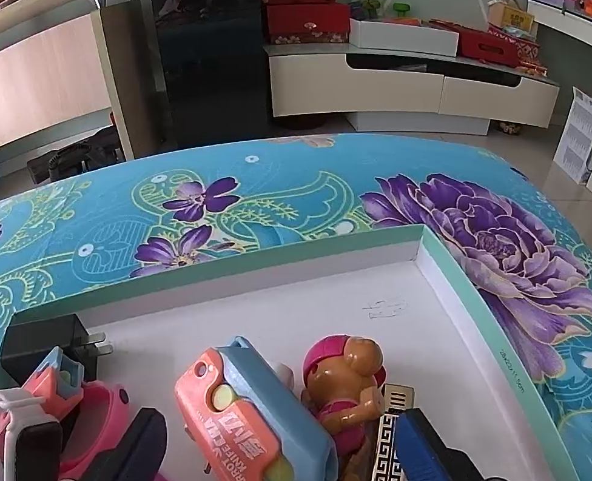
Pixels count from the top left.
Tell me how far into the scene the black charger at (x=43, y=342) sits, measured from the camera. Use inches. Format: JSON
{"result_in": 6.5}
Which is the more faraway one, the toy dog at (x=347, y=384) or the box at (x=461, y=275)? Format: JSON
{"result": "box"}
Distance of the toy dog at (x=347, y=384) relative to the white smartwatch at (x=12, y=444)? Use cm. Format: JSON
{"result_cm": 14.4}
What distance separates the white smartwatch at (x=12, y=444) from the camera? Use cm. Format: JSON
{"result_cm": 9.8}
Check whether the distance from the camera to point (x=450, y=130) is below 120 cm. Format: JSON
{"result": false}
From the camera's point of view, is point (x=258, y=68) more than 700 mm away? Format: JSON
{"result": true}
